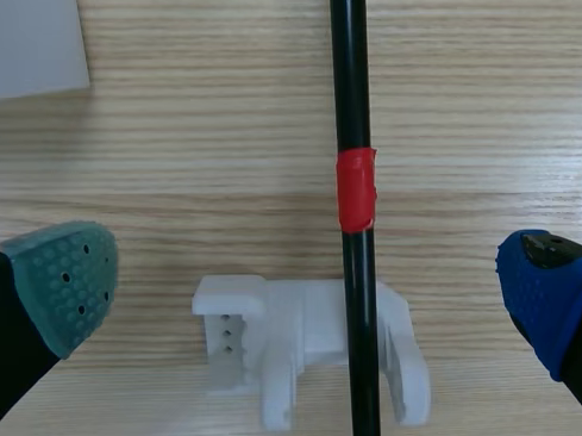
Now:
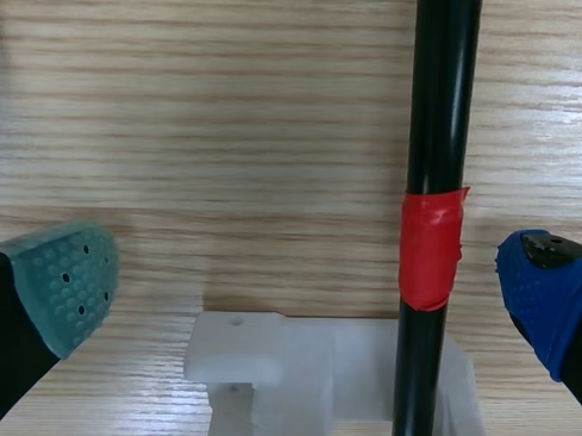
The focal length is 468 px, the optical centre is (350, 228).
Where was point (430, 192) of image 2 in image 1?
[350, 148]
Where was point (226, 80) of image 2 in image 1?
[226, 101]
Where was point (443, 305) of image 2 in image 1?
[369, 228]
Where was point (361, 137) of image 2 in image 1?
[313, 136]
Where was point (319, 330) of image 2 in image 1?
[292, 286]
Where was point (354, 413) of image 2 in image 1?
[319, 342]
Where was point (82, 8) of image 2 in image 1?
[141, 61]
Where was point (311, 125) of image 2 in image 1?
[280, 129]
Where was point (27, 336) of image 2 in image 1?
on the gripper
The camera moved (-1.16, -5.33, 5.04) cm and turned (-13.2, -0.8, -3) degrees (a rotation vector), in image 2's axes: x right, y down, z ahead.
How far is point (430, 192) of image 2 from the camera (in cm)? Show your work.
In image 1: (350, 148)
Lens distortion: small
With the camera's turn undone = (350, 148) rotated by (13.2, 0.8, 3) degrees = (364, 31)
Shift in y = 31 - 192 = -161 px
Pixels from centre = 31 - 228 = -197 px
Depth = (focal length · move down - pixels from centre · move ahead) / shift = (468 · (-5.33) - (-197) · 5.04) / (-161) = (-2494.44 - (-992.88)) / (-161) = -1501.56 / (-161) = 9.3 cm
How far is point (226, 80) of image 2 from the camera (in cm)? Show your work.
In image 1: (226, 101)
Lens distortion: small
With the camera's turn undone = (226, 101) rotated by (13.2, 0.8, 3) degrees = (232, -31)
Shift in y = -31 - 80 = -111 px
Pixels from centre = -31 - 228 = -259 px
Depth = (focal length · move down - pixels from centre · move ahead) / shift = (468 · (-5.33) - (-259) · 5.04) / (-111) = (-2494.44 - (-1305.36)) / (-111) = -1189.08 / (-111) = 10.7 cm
